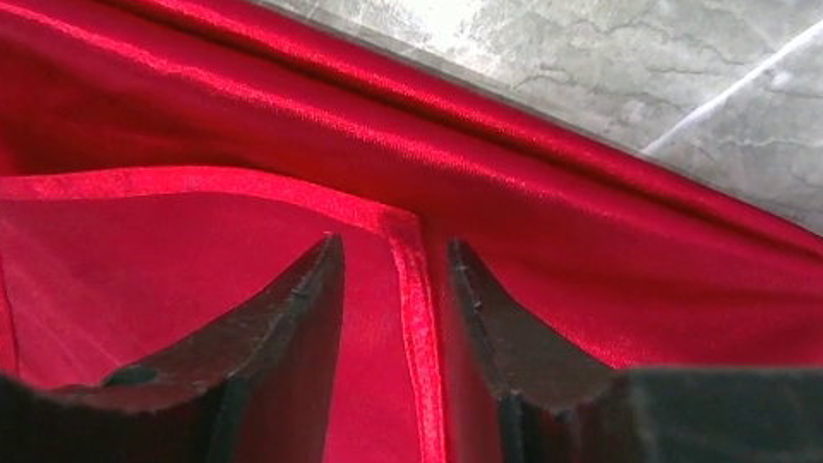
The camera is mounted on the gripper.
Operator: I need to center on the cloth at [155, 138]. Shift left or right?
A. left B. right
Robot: A
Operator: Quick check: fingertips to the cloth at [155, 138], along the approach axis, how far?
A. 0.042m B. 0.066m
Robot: A
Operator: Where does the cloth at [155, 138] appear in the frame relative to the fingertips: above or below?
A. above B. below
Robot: A
